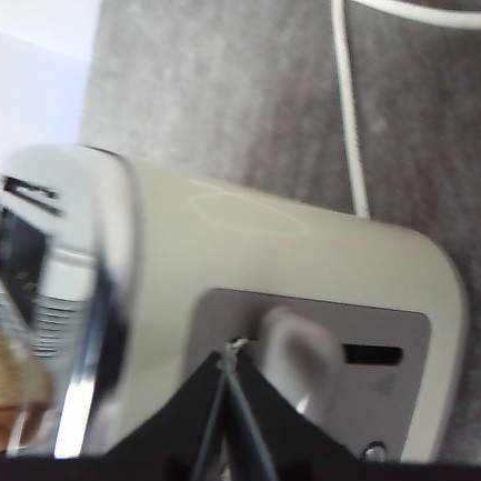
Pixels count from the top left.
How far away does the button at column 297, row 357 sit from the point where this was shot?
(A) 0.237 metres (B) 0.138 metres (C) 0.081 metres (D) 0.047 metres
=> (B)
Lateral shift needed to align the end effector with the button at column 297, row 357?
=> Right by 0.018 metres
